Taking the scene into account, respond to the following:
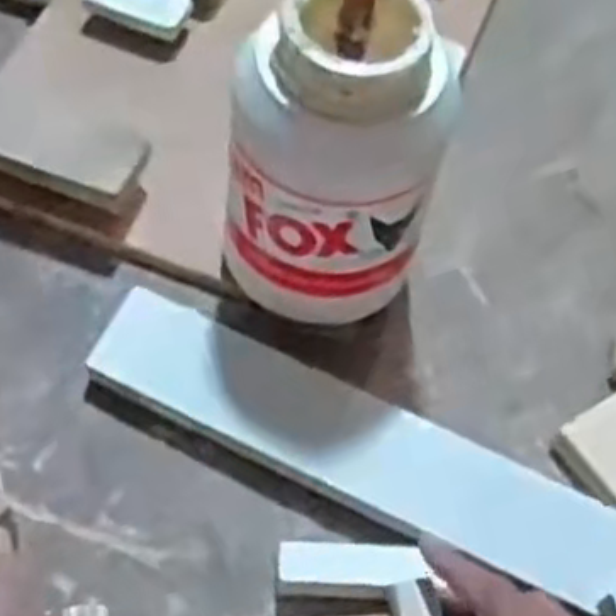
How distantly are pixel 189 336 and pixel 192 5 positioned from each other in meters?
0.231

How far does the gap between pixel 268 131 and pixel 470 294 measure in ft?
0.593

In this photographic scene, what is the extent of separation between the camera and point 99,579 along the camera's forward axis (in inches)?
19.87

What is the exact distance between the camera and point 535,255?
24.64 inches

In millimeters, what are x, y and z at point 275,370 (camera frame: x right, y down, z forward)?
(-15, 30, 542)

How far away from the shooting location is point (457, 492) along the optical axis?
511 millimetres

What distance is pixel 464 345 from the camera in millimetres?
596

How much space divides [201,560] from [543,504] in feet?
0.510

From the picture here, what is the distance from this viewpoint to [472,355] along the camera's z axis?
0.593m

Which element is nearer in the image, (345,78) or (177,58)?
(345,78)

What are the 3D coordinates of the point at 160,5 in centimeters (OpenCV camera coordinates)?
(-8.7, -17.6, 67.1)

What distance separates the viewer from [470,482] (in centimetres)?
51.3

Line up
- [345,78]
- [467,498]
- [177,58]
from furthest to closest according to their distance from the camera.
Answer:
[177,58] → [467,498] → [345,78]

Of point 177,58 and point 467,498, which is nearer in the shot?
point 467,498

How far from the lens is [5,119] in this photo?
59.0 cm

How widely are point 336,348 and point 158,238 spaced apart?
11.9 centimetres

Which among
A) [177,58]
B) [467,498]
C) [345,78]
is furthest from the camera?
[177,58]

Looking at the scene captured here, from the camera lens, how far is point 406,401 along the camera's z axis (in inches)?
22.77

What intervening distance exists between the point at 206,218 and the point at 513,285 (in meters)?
0.171

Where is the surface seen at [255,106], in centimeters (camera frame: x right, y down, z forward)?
(-2.2, -8.4, 47.9)

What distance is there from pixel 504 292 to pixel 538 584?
17.5cm

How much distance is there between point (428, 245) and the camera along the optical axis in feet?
2.070
